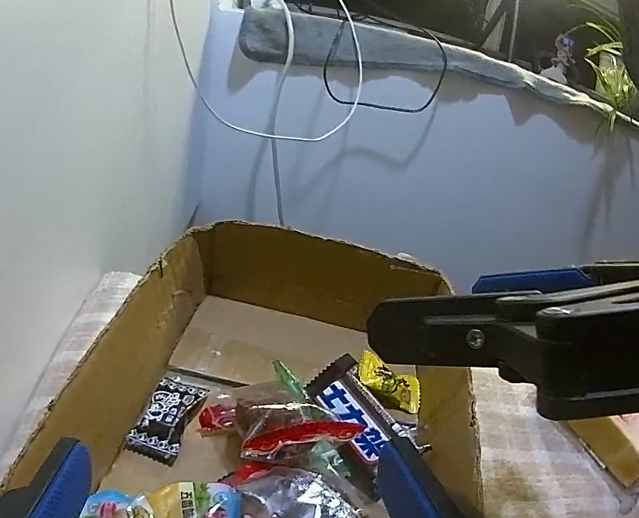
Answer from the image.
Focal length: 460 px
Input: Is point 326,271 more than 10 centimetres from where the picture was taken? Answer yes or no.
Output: Yes
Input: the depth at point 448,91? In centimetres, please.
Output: About 64.7 centimetres
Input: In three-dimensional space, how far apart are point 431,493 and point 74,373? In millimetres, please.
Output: About 150 millimetres
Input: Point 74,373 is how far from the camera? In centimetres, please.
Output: About 16.6 centimetres
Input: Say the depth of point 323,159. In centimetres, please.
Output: About 70.7 centimetres
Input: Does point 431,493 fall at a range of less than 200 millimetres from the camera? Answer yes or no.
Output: Yes
